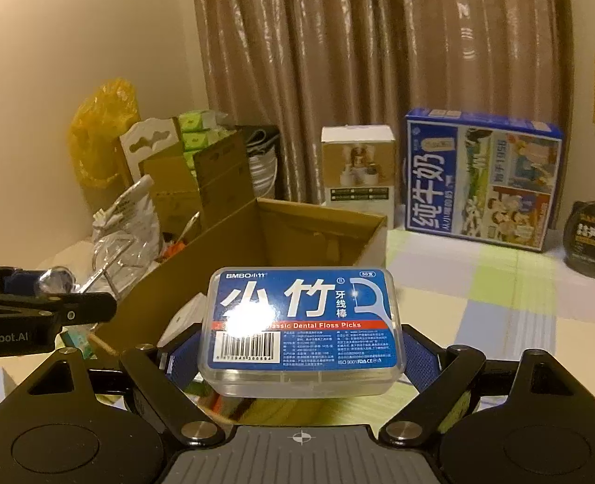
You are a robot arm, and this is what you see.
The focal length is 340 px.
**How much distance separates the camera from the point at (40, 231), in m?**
1.24 m

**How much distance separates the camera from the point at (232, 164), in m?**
1.34 m

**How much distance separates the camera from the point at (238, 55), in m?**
1.65 m

